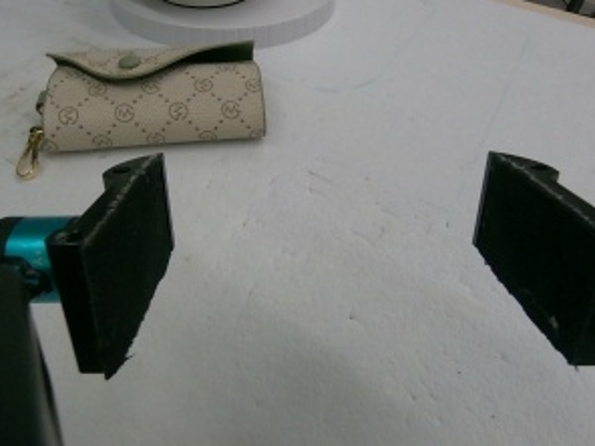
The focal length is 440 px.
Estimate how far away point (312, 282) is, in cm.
16.6
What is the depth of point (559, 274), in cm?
8.2
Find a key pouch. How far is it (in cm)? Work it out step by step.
Position in the image: (159, 93)
Endpoints: (43, 114), (259, 78)
Size in the image = sqrt((259 - 43)^2 + (114 - 78)^2) = 219 px
True size ≈ 9.9 cm
Distance from the camera = focal length * true size / size in the image = 440 * 9.9 / 219 = 19.9 cm
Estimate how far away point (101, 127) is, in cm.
19.7
